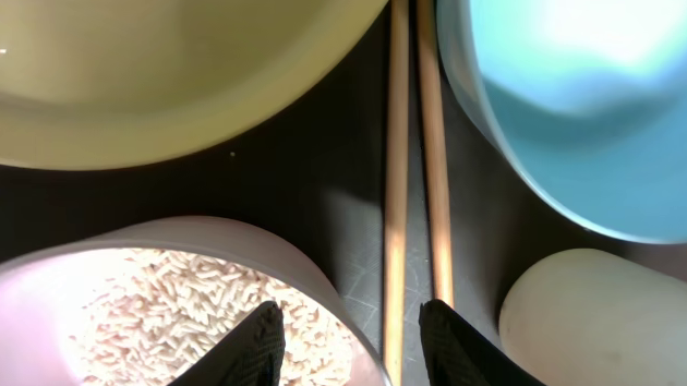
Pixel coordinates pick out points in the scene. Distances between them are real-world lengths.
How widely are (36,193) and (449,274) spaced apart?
0.141 m

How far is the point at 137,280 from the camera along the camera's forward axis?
114 mm

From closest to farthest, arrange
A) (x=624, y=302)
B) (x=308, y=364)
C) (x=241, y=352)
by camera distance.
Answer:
(x=241, y=352), (x=624, y=302), (x=308, y=364)

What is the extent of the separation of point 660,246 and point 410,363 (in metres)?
0.114

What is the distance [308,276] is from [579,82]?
4.32 inches

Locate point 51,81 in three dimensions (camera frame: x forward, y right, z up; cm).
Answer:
(10.1, -8.3, 3.2)

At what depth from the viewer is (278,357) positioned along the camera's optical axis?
3.84 inches

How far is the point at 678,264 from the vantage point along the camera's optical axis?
146 millimetres

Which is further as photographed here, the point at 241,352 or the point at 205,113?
the point at 205,113

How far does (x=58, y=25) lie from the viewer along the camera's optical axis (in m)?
0.097

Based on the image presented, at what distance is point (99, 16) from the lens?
0.098 m

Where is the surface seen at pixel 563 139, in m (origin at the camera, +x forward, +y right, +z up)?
(0.112, 0.071, 0.017)

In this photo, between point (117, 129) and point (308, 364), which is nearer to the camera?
point (117, 129)

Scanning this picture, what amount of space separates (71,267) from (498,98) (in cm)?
14.4

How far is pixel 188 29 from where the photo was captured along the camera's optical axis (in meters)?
0.101

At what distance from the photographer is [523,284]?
135 mm

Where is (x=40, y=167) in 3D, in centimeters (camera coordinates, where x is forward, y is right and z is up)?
(9.3, -8.0, 0.7)

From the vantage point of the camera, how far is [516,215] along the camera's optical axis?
0.131m

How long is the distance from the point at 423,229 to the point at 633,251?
91 millimetres

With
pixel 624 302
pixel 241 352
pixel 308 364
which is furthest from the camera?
pixel 308 364

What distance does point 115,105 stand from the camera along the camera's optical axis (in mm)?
105

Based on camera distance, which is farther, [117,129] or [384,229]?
[384,229]
